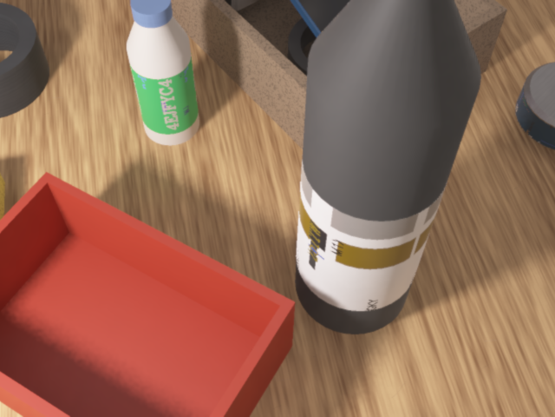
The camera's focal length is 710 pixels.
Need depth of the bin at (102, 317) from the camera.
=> 21.1 in
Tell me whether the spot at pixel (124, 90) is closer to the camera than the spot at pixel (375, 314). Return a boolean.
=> false
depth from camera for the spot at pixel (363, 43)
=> 12.9 in
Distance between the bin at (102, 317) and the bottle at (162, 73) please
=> 7.6 in
